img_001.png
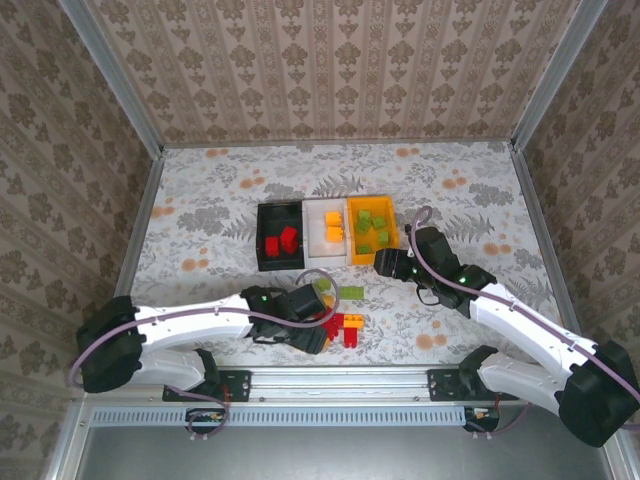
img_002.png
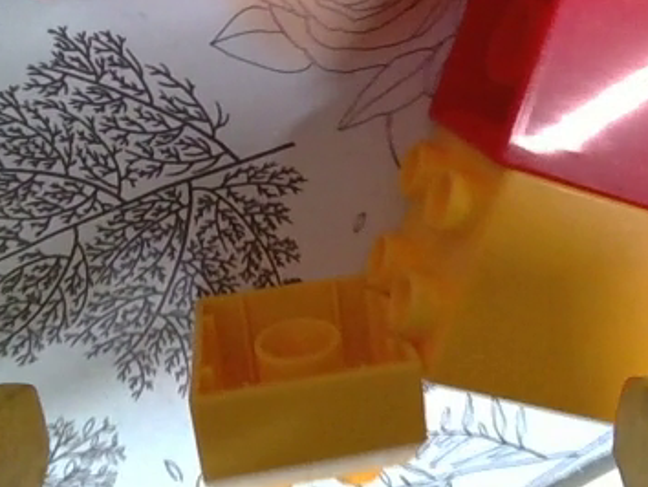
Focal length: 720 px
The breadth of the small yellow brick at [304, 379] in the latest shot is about 1.2 inches.
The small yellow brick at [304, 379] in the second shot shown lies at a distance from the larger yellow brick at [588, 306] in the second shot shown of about 1.6 inches.
